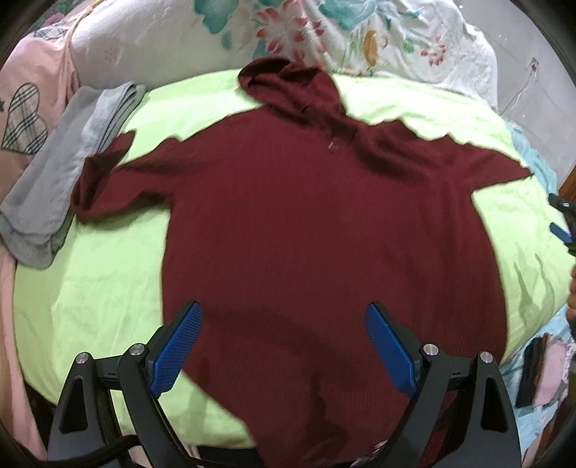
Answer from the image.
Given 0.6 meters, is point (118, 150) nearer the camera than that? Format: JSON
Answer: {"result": true}
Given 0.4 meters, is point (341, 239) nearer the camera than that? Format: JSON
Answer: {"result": true}
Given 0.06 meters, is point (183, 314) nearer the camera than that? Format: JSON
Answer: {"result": false}
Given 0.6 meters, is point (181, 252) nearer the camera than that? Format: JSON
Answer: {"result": true}
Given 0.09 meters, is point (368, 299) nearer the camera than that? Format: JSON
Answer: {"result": false}
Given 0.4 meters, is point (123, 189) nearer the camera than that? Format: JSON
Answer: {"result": true}
